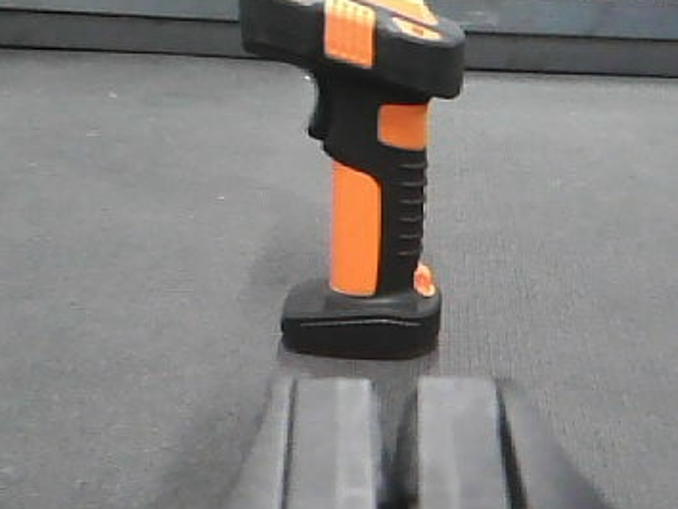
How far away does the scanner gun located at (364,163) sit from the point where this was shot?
0.414 m
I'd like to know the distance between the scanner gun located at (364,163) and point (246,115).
0.424 m
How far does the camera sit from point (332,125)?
0.408 m
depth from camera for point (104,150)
0.732 m
